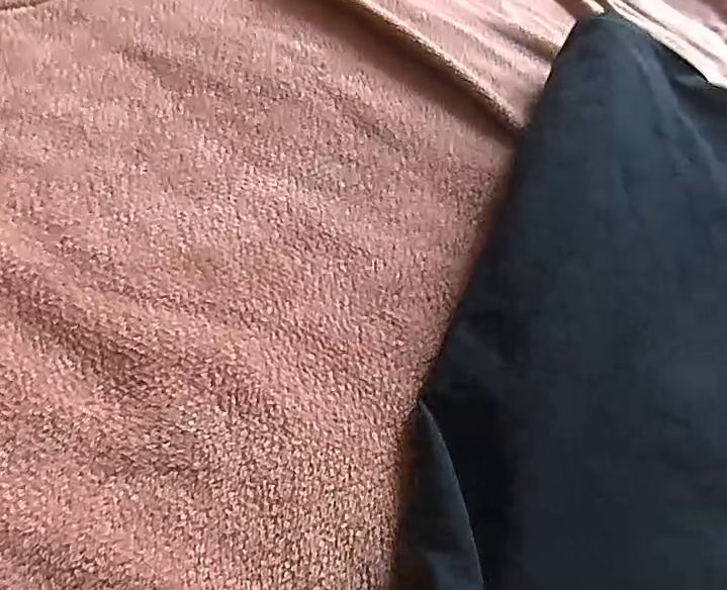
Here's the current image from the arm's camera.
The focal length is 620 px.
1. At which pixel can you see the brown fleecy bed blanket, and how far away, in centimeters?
(x=50, y=331), 12.5 cm
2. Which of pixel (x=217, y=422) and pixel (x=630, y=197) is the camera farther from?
pixel (x=630, y=197)
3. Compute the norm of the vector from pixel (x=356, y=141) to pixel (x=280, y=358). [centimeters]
8.1
